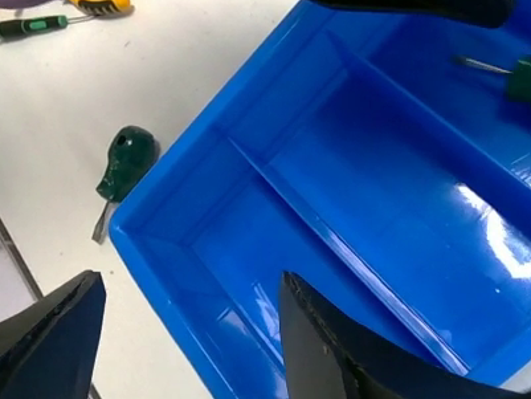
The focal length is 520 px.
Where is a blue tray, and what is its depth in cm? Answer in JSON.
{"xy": [363, 165], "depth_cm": 32.5}
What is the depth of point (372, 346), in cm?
9.3
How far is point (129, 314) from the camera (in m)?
0.398
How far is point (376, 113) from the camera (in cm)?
32.6
